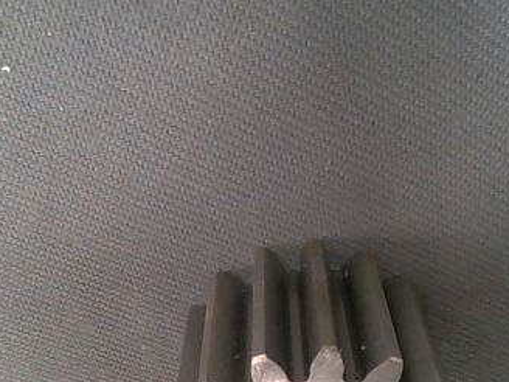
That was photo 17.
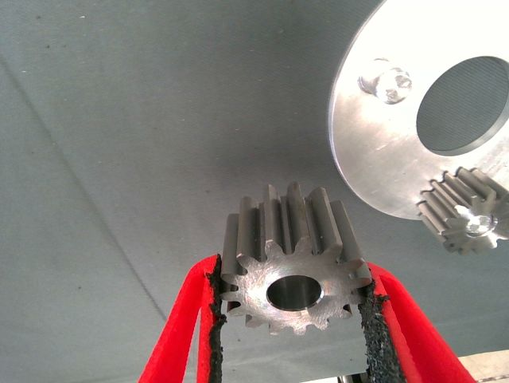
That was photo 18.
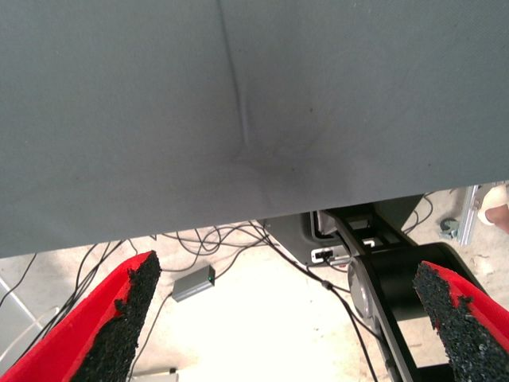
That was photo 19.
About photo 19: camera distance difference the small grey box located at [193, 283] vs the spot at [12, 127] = 1.218 m
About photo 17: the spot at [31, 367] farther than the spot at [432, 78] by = 0.024 m
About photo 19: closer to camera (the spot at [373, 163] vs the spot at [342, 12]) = The spot at [342, 12]
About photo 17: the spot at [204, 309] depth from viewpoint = 0.097 m
